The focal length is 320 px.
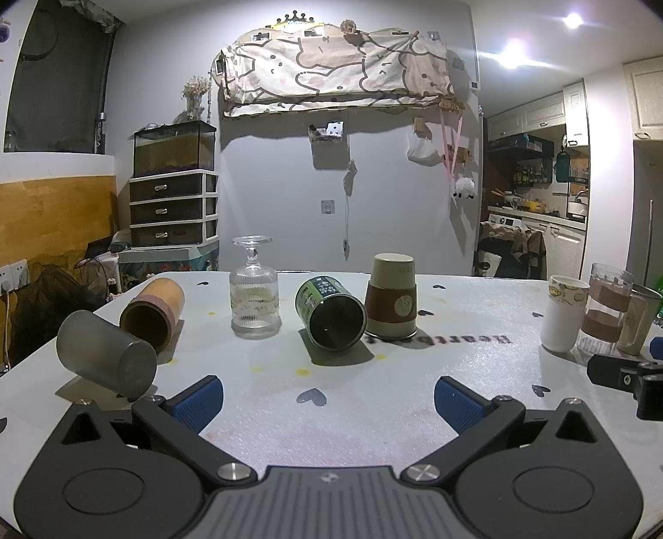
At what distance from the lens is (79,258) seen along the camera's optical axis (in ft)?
3.230

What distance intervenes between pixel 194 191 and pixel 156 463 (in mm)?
1158

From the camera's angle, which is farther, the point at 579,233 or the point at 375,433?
the point at 579,233

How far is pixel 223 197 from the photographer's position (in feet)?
4.185

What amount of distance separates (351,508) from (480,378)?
1.052 ft

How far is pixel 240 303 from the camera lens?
0.431m

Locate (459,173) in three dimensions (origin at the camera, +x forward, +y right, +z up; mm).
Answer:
(1230, 533, 412)

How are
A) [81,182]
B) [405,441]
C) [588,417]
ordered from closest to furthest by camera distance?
[588,417] < [405,441] < [81,182]

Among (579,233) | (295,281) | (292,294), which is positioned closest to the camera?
(292,294)

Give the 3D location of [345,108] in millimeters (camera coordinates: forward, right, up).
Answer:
(1160, 56, 641)

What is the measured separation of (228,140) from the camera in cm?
121.7

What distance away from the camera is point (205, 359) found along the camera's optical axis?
1.124ft

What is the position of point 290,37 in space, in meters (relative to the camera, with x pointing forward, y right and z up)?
(1.096, -0.169, 0.999)

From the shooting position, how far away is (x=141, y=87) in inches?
44.47

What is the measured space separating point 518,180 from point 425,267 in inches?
105.00

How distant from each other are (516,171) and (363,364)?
12.115 feet

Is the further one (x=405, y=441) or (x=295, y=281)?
(x=295, y=281)

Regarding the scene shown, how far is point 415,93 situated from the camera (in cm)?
113.5

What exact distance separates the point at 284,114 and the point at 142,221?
69.6cm

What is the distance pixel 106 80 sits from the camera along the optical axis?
110.5 cm

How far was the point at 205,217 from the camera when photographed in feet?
3.653

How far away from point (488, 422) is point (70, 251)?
1.358 metres

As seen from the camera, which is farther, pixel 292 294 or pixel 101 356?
pixel 292 294
